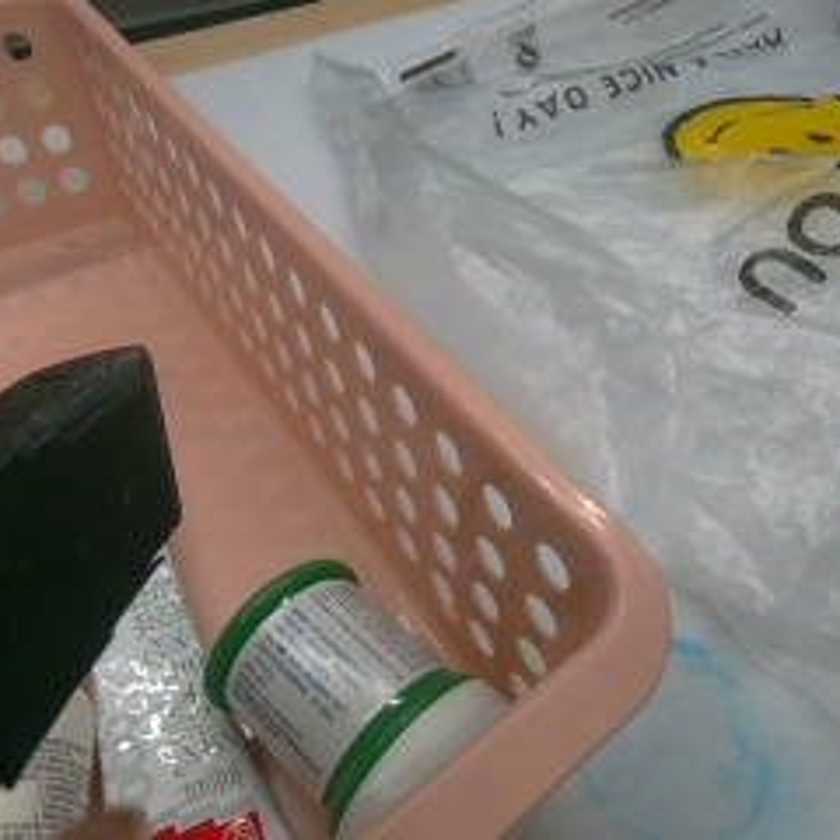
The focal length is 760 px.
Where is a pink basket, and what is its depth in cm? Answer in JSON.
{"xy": [50, 229], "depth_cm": 28.3}
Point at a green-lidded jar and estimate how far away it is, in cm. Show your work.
Pixel: (344, 698)
Edge pixels: (274, 752), (404, 630)
Span in the image = √((404 - 274)² + (752 - 630)²) = 178 px
Real span ≈ 3.3 cm
Distance from the camera = focal length × real span / span in the image = 760 × 3.3 / 178 = 14.1 cm
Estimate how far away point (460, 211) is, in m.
0.315
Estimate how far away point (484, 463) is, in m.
0.131
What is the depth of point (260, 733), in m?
0.148
